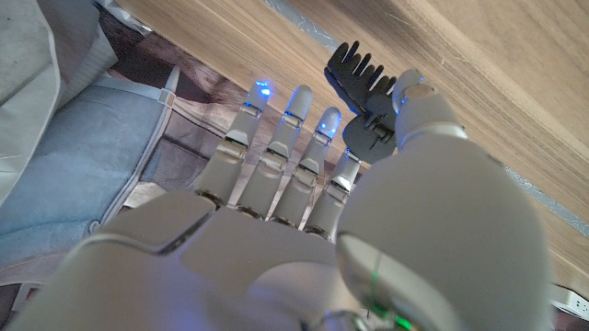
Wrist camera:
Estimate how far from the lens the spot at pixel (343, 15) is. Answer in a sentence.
The spot at pixel (343, 15) lies at roughly 205 millimetres from the camera.

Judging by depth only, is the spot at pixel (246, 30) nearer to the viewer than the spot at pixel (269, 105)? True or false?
true

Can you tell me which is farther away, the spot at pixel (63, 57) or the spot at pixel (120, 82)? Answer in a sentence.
Between the spot at pixel (63, 57) and the spot at pixel (120, 82), the one lying at greater depth is the spot at pixel (120, 82).

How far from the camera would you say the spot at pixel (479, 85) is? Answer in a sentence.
In this image, the depth of the spot at pixel (479, 85) is roughly 202 millimetres.

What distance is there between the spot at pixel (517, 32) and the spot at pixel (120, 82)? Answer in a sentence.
The straight-line distance between the spot at pixel (517, 32) and the spot at pixel (120, 82) is 547 millimetres.

